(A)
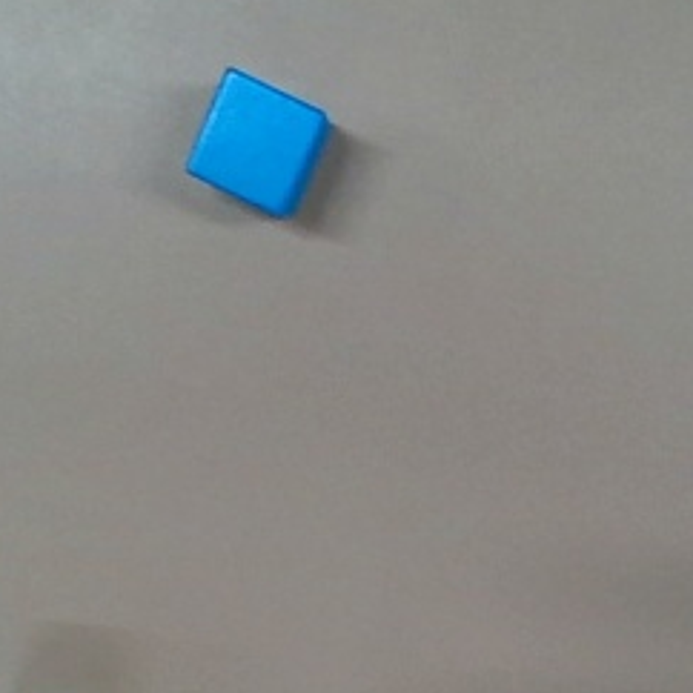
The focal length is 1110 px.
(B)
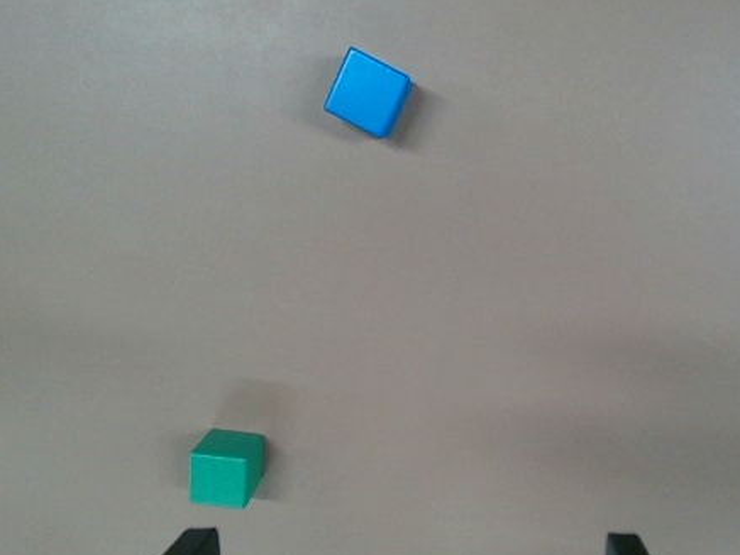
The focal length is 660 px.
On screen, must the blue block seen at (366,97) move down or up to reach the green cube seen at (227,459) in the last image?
down
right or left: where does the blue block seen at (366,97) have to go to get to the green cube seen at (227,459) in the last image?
left
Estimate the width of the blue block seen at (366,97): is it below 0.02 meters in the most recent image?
no
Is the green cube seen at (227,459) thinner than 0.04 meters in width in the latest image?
no
